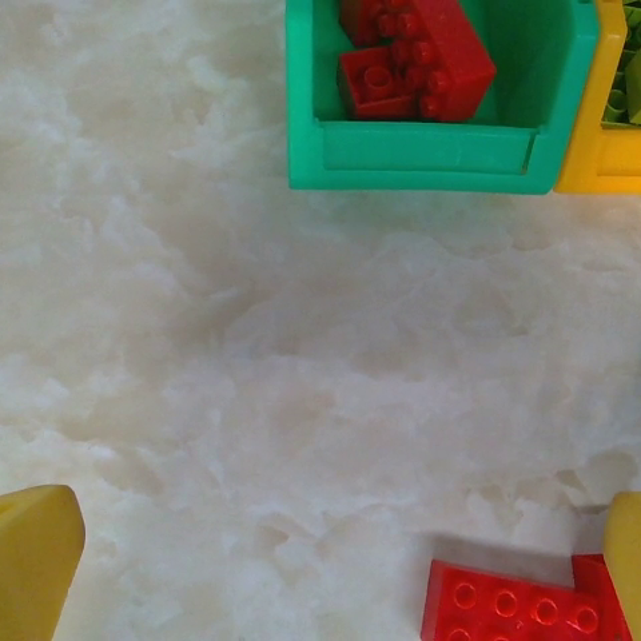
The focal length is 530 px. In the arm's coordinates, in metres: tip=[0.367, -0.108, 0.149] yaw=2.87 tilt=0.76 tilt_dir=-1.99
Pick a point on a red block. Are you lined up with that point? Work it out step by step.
Red block: pixel (470, 606)
Where the gripper would land if lowered straight down: (298, 499)
Error right in the picture ≈ 0.064 m
Error up in the picture ≈ -0.038 m
Picture right, in the arm's axes = (cos(yaw), sin(yaw)) = (cos(2.87), sin(2.87)) = (-0.963, 0.268)
Picture up, in the arm's axes = (-sin(yaw), cos(yaw)) = (-0.268, -0.963)
Move = error right × picture right + error up × picture up = 0.064 × (-0.963, 0.268) + (-0.038) × (-0.268, -0.963) = (-0.051, 0.054) m
Goal = tip + move = (0.367, -0.108) + (-0.051, 0.054) = (0.316, -0.054) m
Length of the move = √((-0.051)² + 0.054²) = 0.074 m
Lined up (within 0.02 m)? 0.074 ≥ 0.02, so no
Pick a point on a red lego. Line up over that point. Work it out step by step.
Red lego: pixel (592, 577)
Where the gripper would land if lowered straight down: (298, 499)
Error right in the picture ≈ 0.119 m
Error up in the picture ≈ -0.031 m
Picture right, in the arm's axes = (cos(yaw), sin(yaw)) = (cos(2.87), sin(2.87)) = (-0.963, 0.268)
Picture up, in the arm's axes = (-sin(yaw), cos(yaw)) = (-0.268, -0.963)
Move = error right × picture right + error up × picture up = 0.119 × (-0.963, 0.268) + (-0.031) × (-0.268, -0.963) = (-0.106, 0.062) m
Goal = tip + move = (0.367, -0.108) + (-0.106, 0.062) = (0.261, -0.046) m
Length of the move = √((-0.106)² + 0.062²) = 0.123 m
Already lined up (within 0.02 m)? 0.123 ≥ 0.02, so no
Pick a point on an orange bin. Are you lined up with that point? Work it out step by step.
Orange bin: pixel (624, 159)
Where the gripper would land if lowered straight down: (298, 499)
Error right in the picture ≈ 0.139 m
Error up in the picture ≈ 0.145 m
Picture right, in the arm's axes = (cos(yaw), sin(yaw)) = (cos(2.87), sin(2.87)) = (-0.963, 0.268)
Picture up, in the arm's axes = (-sin(yaw), cos(yaw)) = (-0.268, -0.963)
Move = error right × picture right + error up × picture up = 0.139 × (-0.963, 0.268) + 0.145 × (-0.268, -0.963) = (-0.173, -0.102) m
Goal = tip + move = (0.367, -0.108) + (-0.173, -0.102) = (0.194, -0.210) m
Length of the move = √((-0.173)² + (-0.102)²) = 0.201 m
Lined up (within 0.02 m)? 0.201 ≥ 0.02, so no
